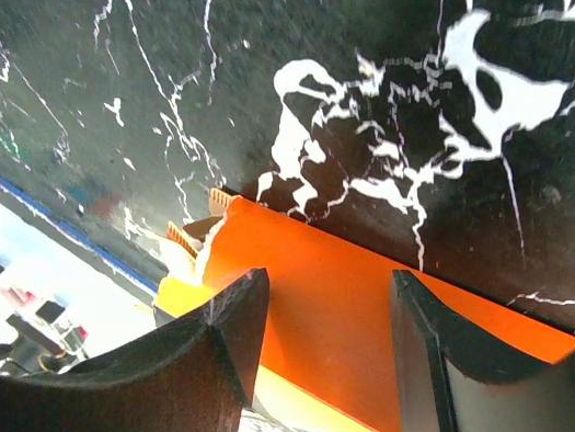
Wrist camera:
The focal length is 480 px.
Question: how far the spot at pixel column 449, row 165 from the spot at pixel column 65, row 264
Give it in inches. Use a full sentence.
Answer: The distance from the spot at pixel column 449, row 165 to the spot at pixel column 65, row 264 is 17.7 in.

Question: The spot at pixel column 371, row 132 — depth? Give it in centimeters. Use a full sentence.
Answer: The camera sees the spot at pixel column 371, row 132 at a depth of 12.5 cm.

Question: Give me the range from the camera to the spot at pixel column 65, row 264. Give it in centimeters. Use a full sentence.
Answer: The spot at pixel column 65, row 264 sits 48.6 cm from the camera.

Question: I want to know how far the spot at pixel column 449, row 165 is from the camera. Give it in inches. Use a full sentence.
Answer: Seen from the camera, the spot at pixel column 449, row 165 lies at a depth of 4.6 in.

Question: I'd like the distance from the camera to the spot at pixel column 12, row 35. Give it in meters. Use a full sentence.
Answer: The estimated depth of the spot at pixel column 12, row 35 from the camera is 0.197 m.

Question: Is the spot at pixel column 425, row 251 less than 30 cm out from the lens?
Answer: yes

